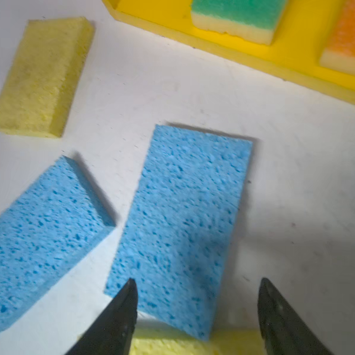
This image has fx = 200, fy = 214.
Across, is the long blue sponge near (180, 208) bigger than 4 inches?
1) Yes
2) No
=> 2
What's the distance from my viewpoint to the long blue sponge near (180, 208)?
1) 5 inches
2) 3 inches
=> 1
